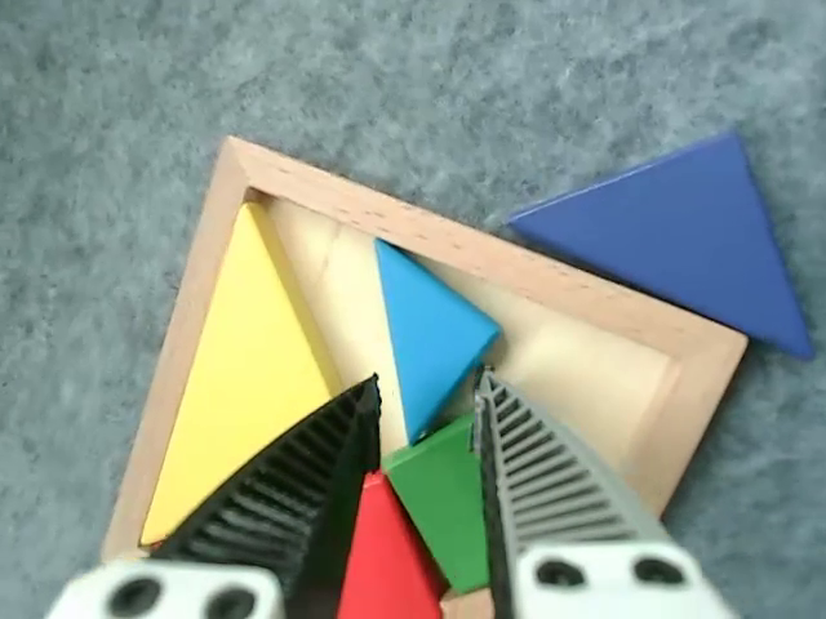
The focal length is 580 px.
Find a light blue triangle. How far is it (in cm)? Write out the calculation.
Location: (426, 329)
Edges: (391, 343), (496, 326)
Size in pixels = sqrt((496 - 391)^2 + (343 - 326)^2) = 106 px
Physical size: about 2.3 cm
Depth = focal length * physical size / size in pixels = 580 * 2.3 / 106 = 12.6 cm
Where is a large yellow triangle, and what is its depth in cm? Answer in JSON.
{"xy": [247, 374], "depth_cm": 14.2}
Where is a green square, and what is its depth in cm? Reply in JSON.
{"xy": [445, 495], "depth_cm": 13.2}
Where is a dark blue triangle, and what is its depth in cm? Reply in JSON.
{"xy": [678, 237], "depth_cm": 11.6}
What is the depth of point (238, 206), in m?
0.138
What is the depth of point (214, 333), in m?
0.143
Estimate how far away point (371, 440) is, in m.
0.119
